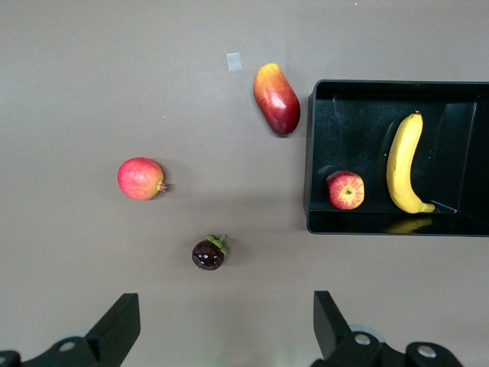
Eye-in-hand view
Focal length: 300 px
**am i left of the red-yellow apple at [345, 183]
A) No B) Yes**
B

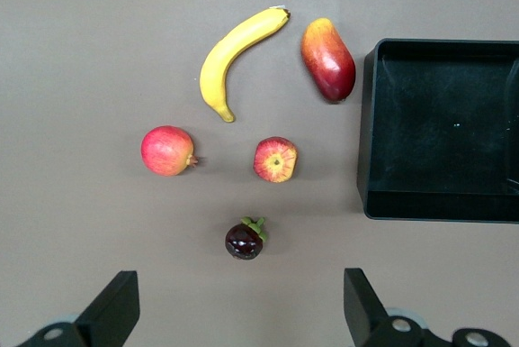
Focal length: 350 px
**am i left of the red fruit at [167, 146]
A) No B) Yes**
A

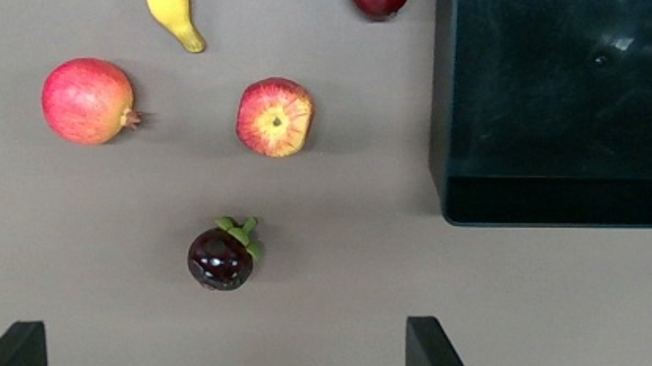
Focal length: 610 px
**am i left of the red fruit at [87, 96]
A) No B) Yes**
A

